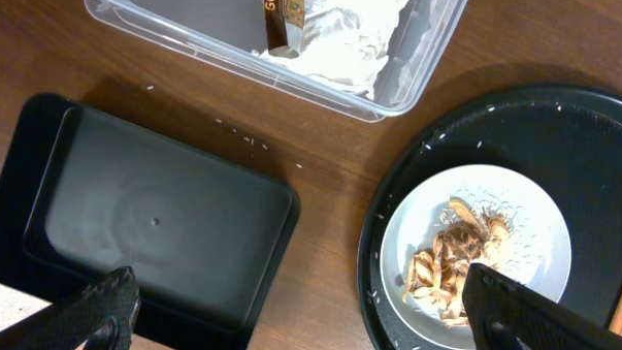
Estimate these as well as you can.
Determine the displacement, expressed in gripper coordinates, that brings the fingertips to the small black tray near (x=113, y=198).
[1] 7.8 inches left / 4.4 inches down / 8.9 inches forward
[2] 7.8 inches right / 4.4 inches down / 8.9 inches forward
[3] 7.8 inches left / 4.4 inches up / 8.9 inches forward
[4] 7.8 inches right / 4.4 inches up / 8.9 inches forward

1

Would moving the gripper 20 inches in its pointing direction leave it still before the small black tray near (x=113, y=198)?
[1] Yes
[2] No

2

